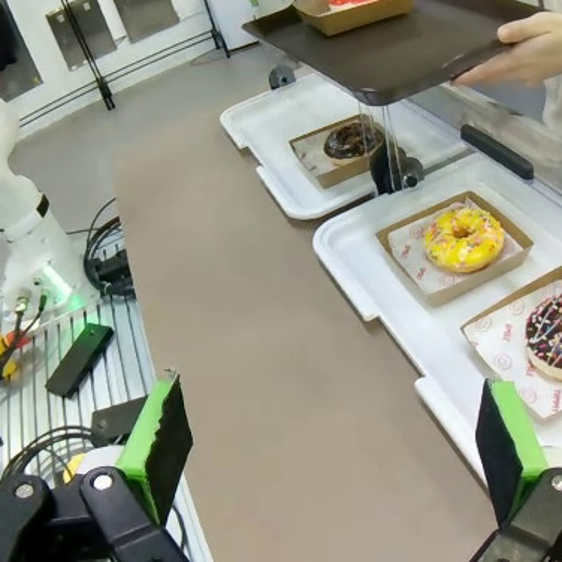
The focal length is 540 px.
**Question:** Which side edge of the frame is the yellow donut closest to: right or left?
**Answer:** right

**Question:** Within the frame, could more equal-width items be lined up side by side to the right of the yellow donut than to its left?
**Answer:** no

